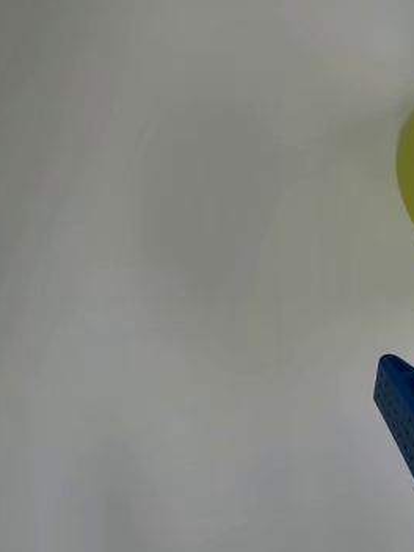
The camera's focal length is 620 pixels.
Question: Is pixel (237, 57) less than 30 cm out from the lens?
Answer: Nope

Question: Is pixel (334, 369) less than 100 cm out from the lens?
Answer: Yep

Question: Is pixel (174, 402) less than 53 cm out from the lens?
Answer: Yep

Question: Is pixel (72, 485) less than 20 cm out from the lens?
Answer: Nope

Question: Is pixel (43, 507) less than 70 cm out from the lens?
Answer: Yep

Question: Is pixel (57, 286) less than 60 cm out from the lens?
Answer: Yep

